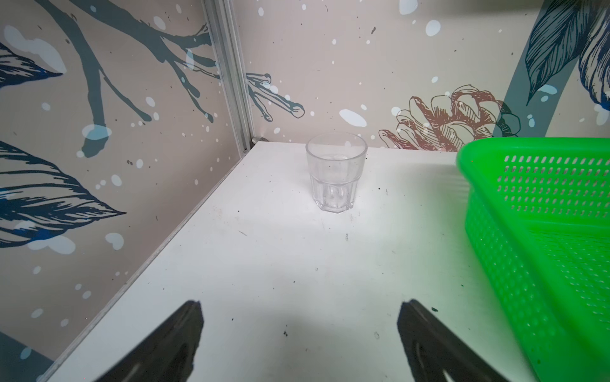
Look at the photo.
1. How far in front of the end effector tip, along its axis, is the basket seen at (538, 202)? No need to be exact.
0.16 m
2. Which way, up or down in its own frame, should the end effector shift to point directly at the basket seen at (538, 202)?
down
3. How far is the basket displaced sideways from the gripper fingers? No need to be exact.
right by 0.29 m
